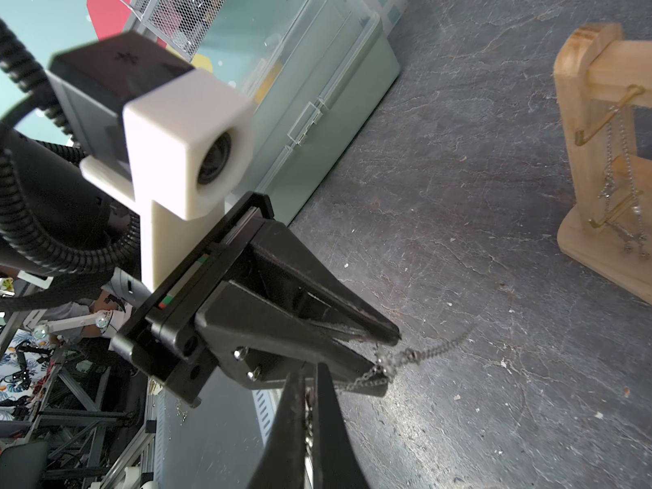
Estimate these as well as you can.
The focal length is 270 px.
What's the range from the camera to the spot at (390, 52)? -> approximately 519 millimeters
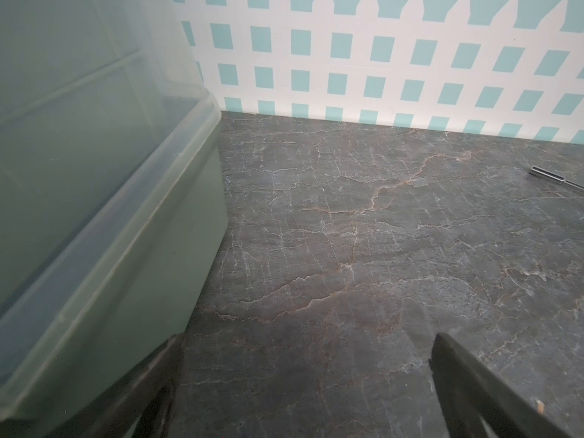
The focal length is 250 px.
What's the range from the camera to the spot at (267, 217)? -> approximately 252 millimeters
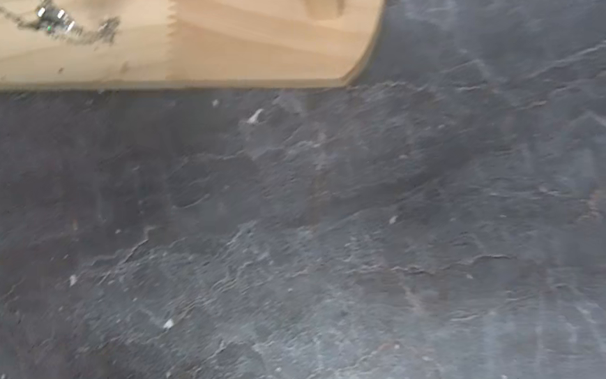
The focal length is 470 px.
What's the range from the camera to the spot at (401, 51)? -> approximately 199 millimeters
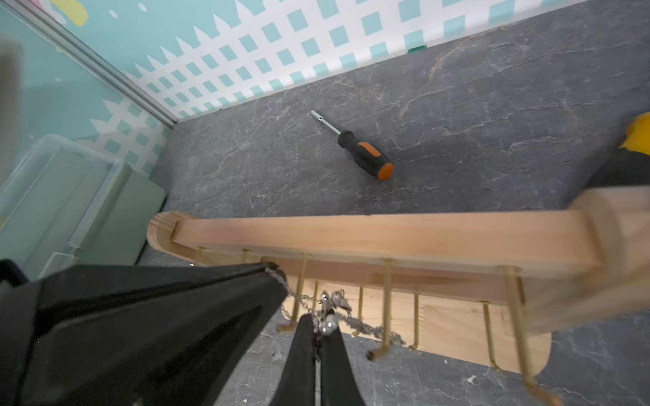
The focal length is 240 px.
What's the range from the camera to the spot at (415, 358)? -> approximately 233 millimeters
